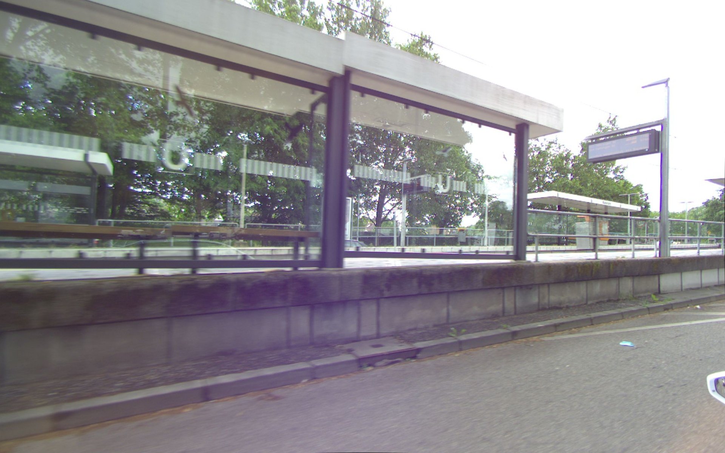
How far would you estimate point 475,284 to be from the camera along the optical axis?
5.54m

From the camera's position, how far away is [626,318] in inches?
258

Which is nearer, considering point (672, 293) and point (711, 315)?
point (711, 315)

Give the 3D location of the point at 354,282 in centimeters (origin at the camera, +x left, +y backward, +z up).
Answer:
(13, -452, -62)

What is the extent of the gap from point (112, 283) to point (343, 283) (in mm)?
2267

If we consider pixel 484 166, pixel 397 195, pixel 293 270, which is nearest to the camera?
pixel 293 270

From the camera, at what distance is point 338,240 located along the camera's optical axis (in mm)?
4587

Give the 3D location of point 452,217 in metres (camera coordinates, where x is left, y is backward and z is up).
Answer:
(-12.38, -52.42, 1.57)

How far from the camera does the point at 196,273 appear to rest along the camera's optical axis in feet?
13.0

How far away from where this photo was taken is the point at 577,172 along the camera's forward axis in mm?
43880

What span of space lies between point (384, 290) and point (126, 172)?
3.07 metres

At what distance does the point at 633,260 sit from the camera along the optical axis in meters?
8.02

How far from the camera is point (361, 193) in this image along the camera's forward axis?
33.9 meters

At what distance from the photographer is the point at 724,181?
54.5 ft

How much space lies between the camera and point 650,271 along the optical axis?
8717 mm

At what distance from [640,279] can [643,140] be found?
11.6 feet

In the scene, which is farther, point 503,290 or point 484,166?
point 484,166

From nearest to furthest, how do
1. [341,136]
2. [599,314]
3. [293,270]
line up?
1. [293,270]
2. [341,136]
3. [599,314]

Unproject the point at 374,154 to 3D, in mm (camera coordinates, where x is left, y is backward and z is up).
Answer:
(-936, -36482, 6990)

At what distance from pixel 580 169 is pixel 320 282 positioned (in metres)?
43.3

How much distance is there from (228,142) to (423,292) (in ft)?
65.2

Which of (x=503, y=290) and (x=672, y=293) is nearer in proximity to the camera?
(x=503, y=290)

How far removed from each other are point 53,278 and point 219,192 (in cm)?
2015
